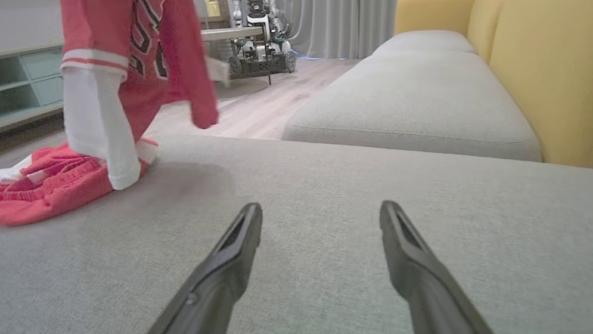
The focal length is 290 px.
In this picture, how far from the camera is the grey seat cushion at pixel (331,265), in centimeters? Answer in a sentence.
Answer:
The grey seat cushion at pixel (331,265) is at a depth of 23.2 centimeters.
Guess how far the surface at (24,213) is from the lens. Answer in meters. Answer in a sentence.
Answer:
From the viewpoint of this photo, the surface at (24,213) is 0.349 meters away.
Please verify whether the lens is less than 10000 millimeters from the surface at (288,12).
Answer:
yes
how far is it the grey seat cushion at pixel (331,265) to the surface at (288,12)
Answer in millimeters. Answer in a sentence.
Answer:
The segment joining the grey seat cushion at pixel (331,265) and the surface at (288,12) has a length of 4117 millimeters.
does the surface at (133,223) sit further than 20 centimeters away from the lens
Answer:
yes
